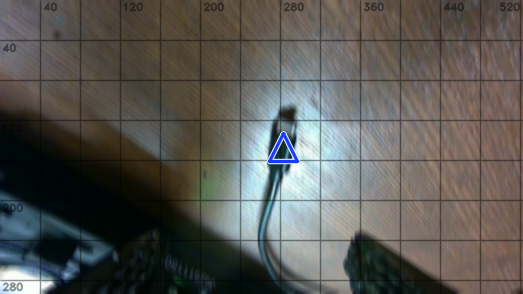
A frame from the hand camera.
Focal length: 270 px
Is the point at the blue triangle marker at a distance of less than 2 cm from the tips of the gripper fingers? no
